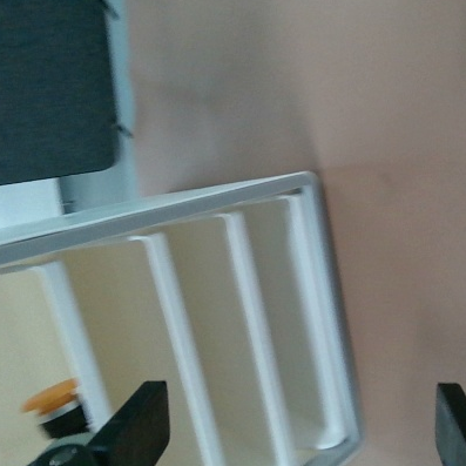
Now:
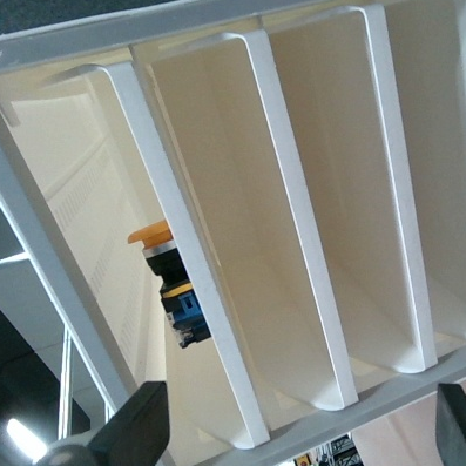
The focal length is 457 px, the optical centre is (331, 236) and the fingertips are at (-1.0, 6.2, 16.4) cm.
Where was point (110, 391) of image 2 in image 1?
out of view
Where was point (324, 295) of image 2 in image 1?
[208, 428]
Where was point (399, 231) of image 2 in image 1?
[259, 370]
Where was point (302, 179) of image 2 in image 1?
[190, 336]
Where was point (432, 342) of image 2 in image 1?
[292, 456]
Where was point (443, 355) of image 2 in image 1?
out of view
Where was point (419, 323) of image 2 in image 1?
[281, 442]
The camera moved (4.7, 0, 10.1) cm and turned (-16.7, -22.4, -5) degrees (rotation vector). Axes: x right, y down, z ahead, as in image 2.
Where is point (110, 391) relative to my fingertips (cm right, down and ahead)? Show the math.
Match in image 1: out of view, so can't triangulate
Depth by eye ~ 25.2 cm
Right of the camera ~ -12.3 cm
Down from the camera ~ 8.7 cm
From the fingertips = (right, down, depth) - fingertips = (-12.3, 8.7, 25.2) - (-1.0, 6.2, 16.4) = (-11.3, 2.5, 8.8) cm
If I closed now, would that point be between the fingertips? no
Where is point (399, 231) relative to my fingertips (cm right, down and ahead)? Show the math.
Match in image 1: (259, 370)
Lens distortion: small
Without the rotation = (259, 370) rotated by (16.7, 22.4, 5) degrees = (435, 234)
Parallax in x = 435 - 399 = 36 px
Pixels from centre = 435 - 331 = 104 px
Depth = (focal length * move right - pixels from centre * move ahead) / parallax = (457 * 4.7 - 104 * 10.1) / 36 = (2147.9 - 1050.4) / 36 = 1097.5 / 36 = 30.5 cm
Right of the camera = (x - centre x) * depth / focal length = (399 - 331) * 30.5 / 457 = 4.5 cm
Down from the camera = (y - centre y) * depth / focal length = (231 - 236) * 30.5 / 457 = -0.3 cm
From the fingertips = (right, down, depth) - fingertips = (4.5, -0.3, 30.5) - (-1.0, 6.2, 16.4) = (5.5, -6.5, 14.1) cm
If I closed now, would that point be between the fingertips? no
